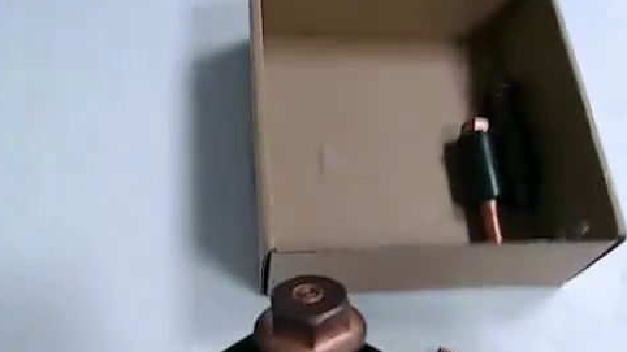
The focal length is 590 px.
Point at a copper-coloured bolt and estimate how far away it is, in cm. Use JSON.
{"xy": [308, 331], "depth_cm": 11.4}
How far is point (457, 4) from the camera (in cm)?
31.9
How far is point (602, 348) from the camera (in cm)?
28.4
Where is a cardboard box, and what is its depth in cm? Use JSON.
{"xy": [376, 56], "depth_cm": 33.5}
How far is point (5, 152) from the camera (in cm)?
28.1
